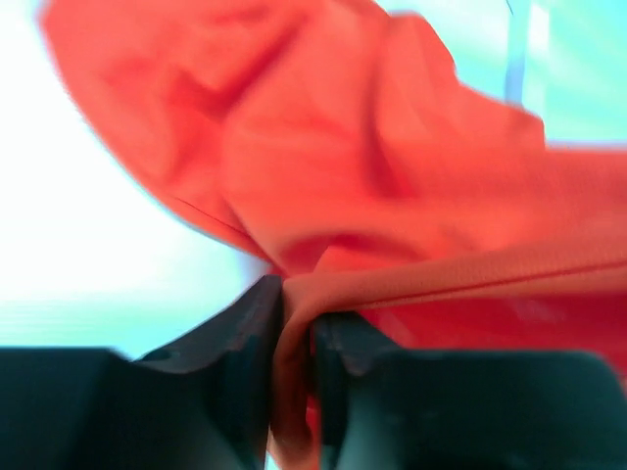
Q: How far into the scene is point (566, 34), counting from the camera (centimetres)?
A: 40.8 centimeters
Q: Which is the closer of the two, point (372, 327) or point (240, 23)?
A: point (372, 327)
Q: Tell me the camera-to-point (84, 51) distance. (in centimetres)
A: 20.7 centimeters
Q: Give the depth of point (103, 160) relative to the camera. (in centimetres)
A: 22.4 centimeters
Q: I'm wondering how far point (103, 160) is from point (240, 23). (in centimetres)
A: 11.7 centimeters
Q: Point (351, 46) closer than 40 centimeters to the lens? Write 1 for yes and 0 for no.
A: 1
